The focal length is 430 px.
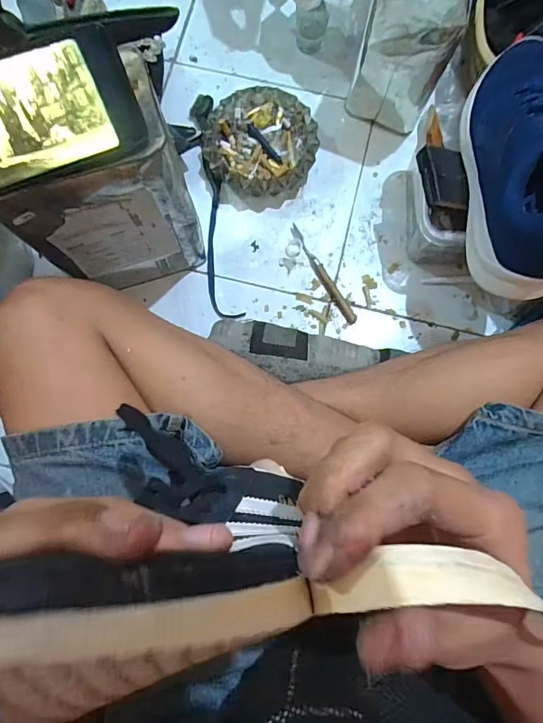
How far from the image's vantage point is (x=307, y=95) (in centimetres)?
61.1

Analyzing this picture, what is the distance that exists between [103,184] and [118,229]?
8.2 centimetres

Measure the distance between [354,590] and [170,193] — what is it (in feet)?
1.228

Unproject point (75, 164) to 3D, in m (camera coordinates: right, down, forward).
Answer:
(-0.155, -0.156, 0.339)

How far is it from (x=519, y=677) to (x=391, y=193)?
53.8cm

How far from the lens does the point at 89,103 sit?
1.042 ft

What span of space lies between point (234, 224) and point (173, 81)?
0.755 feet

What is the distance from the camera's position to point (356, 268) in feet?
1.872

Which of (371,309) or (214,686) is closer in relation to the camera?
(214,686)

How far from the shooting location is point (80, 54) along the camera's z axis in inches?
11.86

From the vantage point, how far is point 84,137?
328 millimetres

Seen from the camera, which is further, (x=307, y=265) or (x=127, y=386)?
(x=307, y=265)

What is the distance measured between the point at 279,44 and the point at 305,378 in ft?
1.638

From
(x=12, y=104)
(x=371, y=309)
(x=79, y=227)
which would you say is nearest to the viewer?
(x=12, y=104)

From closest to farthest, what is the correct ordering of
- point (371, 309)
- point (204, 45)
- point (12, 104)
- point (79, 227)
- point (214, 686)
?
point (12, 104)
point (214, 686)
point (79, 227)
point (371, 309)
point (204, 45)

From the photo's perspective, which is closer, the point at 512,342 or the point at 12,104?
the point at 12,104

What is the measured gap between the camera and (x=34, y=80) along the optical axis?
30.0 cm

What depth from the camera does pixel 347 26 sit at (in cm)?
53.8

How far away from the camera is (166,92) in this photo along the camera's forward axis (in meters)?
0.603

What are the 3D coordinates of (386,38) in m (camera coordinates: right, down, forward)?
(0.130, -0.365, 0.486)

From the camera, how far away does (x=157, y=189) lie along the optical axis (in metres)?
0.394

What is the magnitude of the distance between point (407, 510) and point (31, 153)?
355mm

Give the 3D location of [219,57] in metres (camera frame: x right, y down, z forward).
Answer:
(-0.075, -0.443, 0.625)
